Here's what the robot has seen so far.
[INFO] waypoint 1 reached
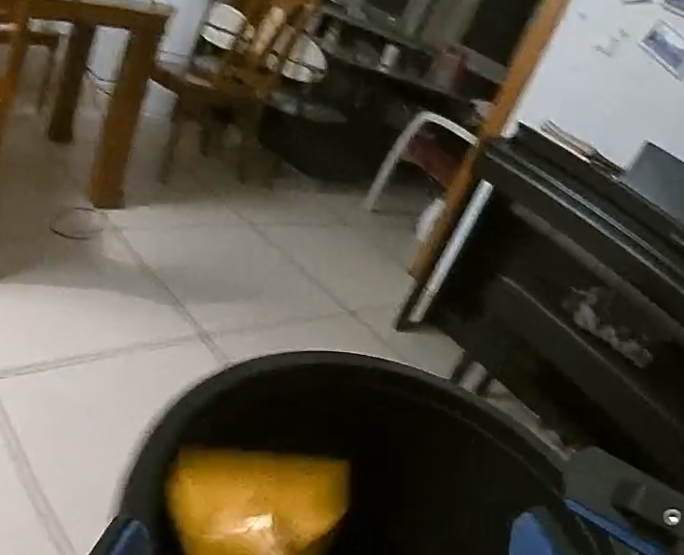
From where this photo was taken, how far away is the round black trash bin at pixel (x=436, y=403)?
0.35 m.

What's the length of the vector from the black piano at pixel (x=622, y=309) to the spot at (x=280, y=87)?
roughly 2.03 m

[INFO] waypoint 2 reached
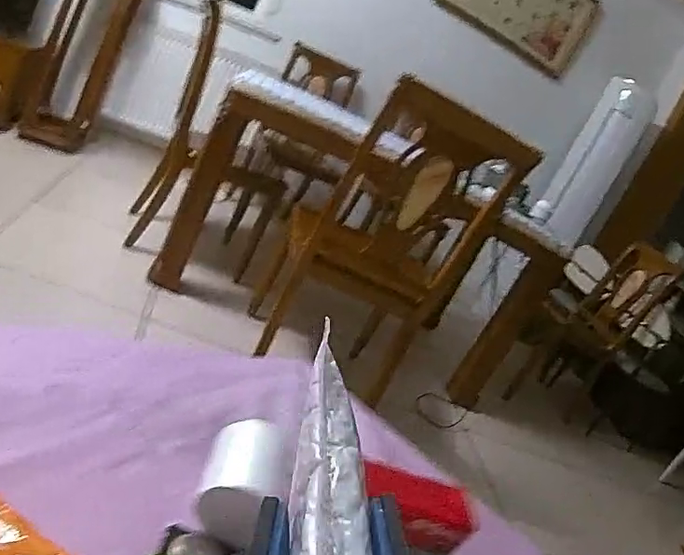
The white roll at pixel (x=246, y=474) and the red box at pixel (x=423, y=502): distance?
Straight line: 0.08 m.

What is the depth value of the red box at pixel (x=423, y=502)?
Looks like 0.25 m.

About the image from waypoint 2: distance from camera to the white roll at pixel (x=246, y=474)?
It's roughly 0.24 m from the lens.

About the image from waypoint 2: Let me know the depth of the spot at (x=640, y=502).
2.38 m or so.

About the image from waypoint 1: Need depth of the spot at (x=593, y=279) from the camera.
It's roughly 1.53 m from the lens.

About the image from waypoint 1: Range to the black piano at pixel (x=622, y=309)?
Its depth is about 1.39 m.

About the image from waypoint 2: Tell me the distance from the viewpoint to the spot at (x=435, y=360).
Around 2.66 m.

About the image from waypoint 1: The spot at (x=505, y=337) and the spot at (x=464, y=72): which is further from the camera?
The farther one is the spot at (x=464, y=72).

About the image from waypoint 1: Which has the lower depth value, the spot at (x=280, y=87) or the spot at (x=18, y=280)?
Closer: the spot at (x=18, y=280)

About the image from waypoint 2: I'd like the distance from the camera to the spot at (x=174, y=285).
Looks like 2.05 m.

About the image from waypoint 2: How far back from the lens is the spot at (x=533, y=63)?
Around 3.54 m.

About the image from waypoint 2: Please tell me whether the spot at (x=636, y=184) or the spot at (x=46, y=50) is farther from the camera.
The spot at (x=636, y=184), by depth.

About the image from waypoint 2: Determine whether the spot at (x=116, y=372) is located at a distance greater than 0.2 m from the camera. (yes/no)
Yes.

